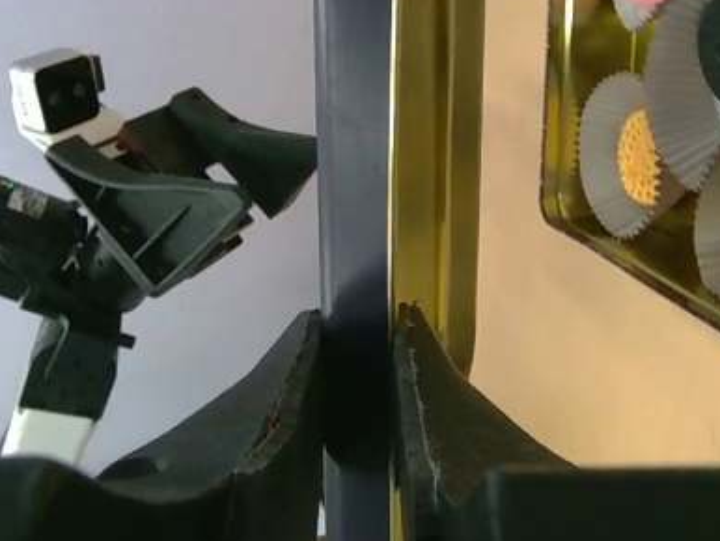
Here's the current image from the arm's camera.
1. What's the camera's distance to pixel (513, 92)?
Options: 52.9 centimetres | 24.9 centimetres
52.9 centimetres
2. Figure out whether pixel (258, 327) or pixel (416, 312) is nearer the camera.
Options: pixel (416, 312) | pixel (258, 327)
pixel (416, 312)
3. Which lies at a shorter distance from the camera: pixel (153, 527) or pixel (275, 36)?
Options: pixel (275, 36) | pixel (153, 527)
pixel (153, 527)
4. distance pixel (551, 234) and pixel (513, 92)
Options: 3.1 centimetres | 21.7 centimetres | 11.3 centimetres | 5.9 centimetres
11.3 centimetres
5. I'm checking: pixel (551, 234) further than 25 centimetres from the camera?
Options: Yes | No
Yes
